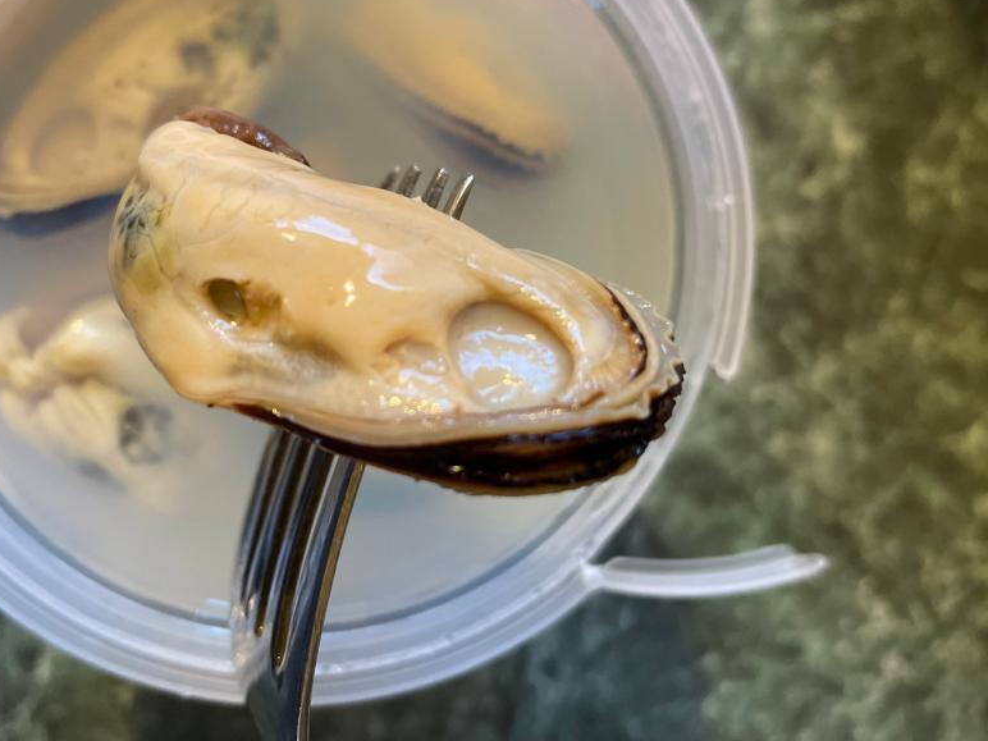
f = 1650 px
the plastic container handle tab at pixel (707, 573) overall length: 1.1 inches
